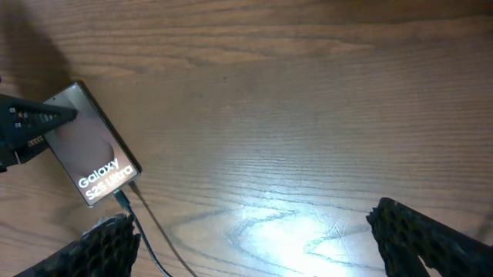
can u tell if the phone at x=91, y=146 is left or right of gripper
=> left
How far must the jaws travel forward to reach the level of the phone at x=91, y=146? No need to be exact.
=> 0.24 m
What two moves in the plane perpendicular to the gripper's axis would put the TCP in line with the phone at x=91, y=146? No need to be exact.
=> 0.22 m left and 0.09 m down
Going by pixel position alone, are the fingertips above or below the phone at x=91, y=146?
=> below
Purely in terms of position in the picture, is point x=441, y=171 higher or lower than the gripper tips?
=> higher
